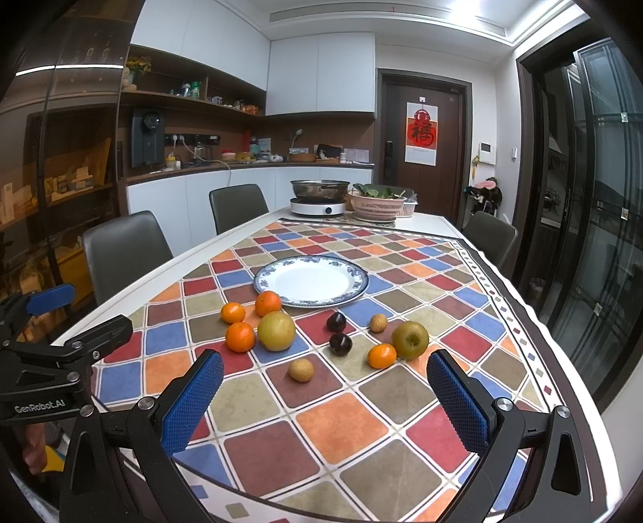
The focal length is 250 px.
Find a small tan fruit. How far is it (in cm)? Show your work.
Position in the image: (300, 369)
Edges: (288, 370), (314, 370)
Apparent size = 314 - 288 = 26 px
Physical size ≈ 2.8 cm
Distance = focal length * physical size / apparent size = 250 * 2.8 / 26 = 26.9 cm
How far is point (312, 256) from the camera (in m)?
0.57
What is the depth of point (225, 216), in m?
1.02
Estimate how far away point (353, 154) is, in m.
2.15
